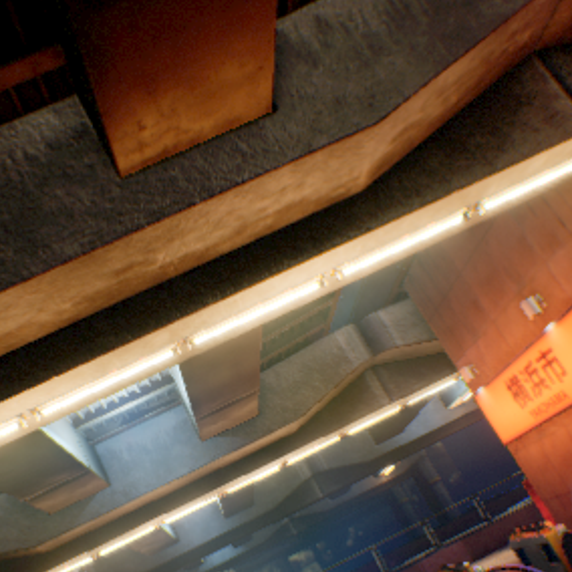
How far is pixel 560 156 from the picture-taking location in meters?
10.8

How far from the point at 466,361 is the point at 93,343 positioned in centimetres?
1304

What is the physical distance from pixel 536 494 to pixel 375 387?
664cm

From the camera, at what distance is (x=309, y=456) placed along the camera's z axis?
42.4m

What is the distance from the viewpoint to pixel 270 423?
822 inches

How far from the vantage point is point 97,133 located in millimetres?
8314

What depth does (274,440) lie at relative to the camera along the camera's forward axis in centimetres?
2195

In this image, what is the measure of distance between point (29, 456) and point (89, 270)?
27.8 ft

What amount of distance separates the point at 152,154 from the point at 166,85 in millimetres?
993

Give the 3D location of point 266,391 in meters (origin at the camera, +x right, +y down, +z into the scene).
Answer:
(-0.70, 3.62, 21.40)

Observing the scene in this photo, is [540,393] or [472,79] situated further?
[540,393]

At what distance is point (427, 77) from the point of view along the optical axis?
893 centimetres

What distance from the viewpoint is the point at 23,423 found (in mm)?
8703

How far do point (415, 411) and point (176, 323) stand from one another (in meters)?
31.9

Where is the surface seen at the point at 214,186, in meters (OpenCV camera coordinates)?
(-0.91, -1.15, 8.07)

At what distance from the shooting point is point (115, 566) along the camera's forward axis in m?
38.1

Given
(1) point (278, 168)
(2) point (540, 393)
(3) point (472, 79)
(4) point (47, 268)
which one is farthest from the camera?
(2) point (540, 393)

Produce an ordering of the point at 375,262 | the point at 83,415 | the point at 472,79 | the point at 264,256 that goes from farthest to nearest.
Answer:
the point at 83,415 → the point at 375,262 → the point at 472,79 → the point at 264,256

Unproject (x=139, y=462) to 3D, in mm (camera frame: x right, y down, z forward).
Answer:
(-4791, 5775, 20035)

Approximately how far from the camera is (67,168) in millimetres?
8091

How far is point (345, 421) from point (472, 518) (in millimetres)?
31108

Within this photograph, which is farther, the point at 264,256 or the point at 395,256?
the point at 395,256

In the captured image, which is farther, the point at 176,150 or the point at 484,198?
the point at 484,198
